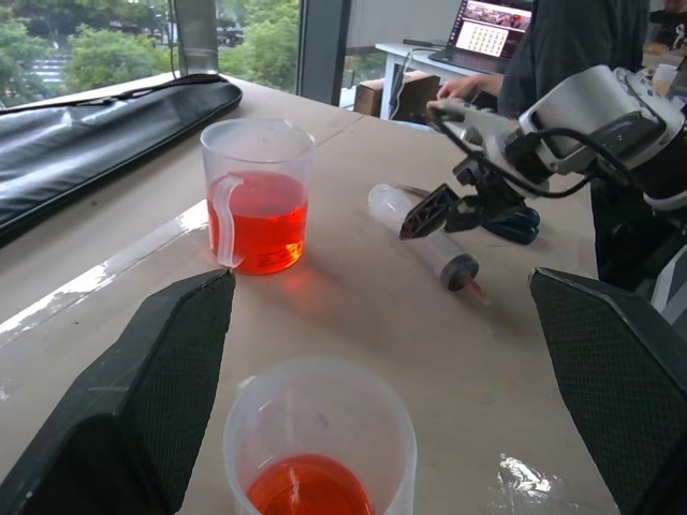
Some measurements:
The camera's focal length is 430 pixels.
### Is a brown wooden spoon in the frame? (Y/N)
N.

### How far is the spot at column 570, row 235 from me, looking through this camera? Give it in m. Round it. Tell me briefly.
0.47m from the camera.

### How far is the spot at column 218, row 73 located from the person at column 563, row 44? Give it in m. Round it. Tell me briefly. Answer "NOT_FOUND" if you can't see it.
Looks like 0.70m.

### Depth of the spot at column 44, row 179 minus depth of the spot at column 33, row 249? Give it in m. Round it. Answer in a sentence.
I'd say 0.06m.

